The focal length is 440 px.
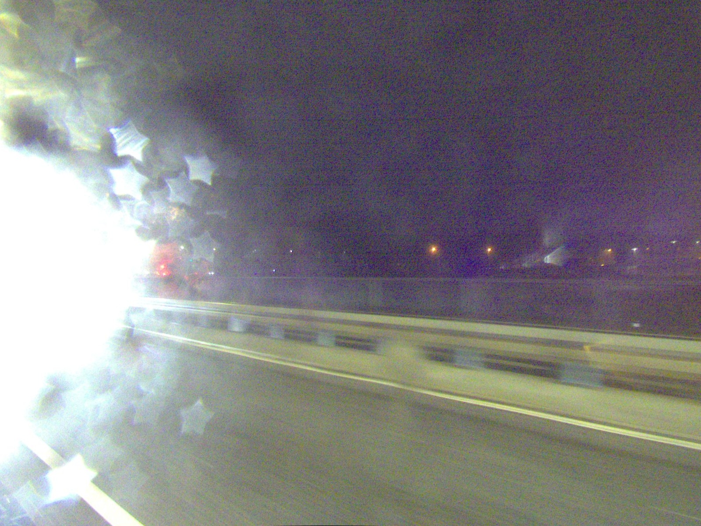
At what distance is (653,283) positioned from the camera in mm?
7064

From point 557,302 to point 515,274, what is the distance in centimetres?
84

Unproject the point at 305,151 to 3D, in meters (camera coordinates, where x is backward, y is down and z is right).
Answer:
(-2.16, -0.54, -0.23)

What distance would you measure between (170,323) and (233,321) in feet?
5.82

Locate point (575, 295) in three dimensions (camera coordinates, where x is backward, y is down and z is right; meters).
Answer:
(-7.70, 0.54, 3.84)

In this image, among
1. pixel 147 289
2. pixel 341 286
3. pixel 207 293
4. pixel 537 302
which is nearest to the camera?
pixel 537 302

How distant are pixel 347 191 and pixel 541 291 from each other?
22.5ft

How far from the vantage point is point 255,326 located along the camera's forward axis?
9.86 m

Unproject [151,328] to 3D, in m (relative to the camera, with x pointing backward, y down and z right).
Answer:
(-10.62, 1.57, -4.96)

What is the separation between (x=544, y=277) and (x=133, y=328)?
9731mm

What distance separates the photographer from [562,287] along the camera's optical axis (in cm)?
785

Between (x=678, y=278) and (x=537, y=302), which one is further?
(x=537, y=302)

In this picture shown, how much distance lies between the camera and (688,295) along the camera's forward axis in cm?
677

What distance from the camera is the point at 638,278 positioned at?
7050mm

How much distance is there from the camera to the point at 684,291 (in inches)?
266

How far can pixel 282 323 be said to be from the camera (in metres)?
7.99

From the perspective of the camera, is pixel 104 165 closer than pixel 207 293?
Yes

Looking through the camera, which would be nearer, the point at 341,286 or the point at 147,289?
the point at 341,286

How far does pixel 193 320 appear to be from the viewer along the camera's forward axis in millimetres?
11734

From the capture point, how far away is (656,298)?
22.8ft

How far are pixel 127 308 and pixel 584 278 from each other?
1293 cm

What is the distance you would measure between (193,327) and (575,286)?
26.9 ft

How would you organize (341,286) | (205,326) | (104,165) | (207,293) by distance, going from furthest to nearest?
(207,293), (341,286), (205,326), (104,165)
